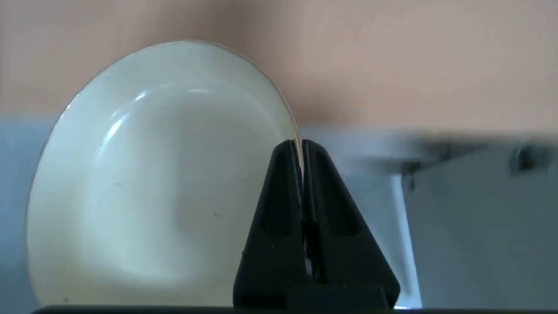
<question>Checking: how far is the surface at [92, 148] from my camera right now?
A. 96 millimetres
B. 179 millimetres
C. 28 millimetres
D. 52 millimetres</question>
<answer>B</answer>
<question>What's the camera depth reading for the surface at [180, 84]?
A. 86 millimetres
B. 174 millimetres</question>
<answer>B</answer>
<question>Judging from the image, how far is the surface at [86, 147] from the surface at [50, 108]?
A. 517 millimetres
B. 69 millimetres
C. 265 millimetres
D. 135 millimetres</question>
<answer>B</answer>
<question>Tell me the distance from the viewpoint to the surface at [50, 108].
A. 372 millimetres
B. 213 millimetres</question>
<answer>B</answer>
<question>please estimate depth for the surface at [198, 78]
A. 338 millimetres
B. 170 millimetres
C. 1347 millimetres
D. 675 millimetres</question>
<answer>B</answer>
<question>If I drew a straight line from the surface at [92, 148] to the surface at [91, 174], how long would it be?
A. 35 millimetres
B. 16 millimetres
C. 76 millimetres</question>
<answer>B</answer>
